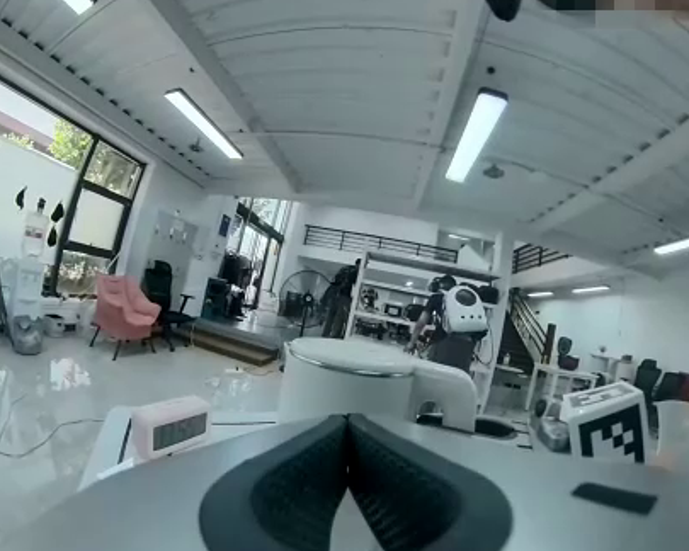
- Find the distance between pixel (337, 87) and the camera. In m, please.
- Roughly 1.993 m.
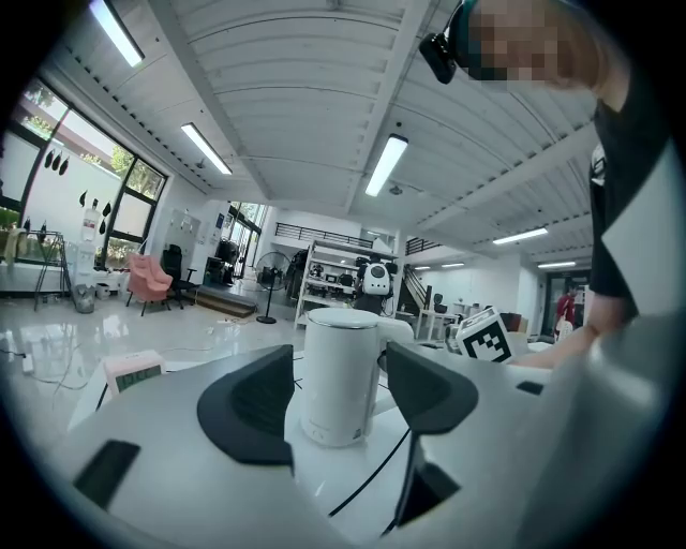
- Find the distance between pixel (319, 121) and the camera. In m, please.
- Roughly 1.513 m.
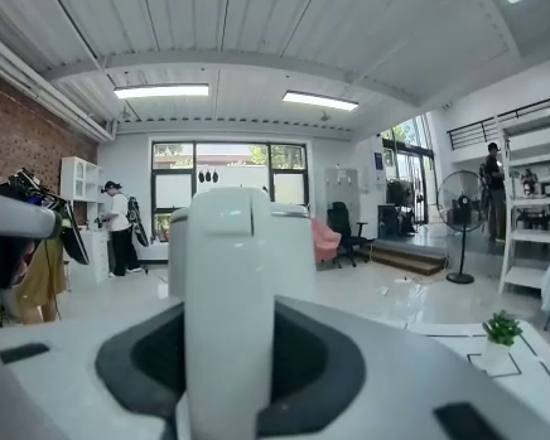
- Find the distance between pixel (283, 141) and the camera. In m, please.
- Roughly 4.213 m.
